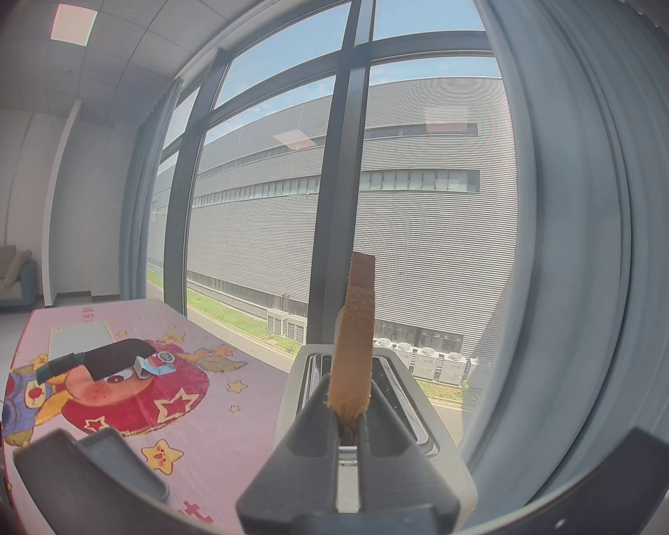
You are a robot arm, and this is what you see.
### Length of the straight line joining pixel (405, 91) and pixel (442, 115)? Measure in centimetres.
18.9

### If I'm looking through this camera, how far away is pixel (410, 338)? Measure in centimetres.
63.0

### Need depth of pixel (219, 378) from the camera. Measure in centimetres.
37.7

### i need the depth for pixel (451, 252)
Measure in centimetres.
56.2

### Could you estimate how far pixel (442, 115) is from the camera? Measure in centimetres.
55.8

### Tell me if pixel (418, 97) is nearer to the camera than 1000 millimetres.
Yes

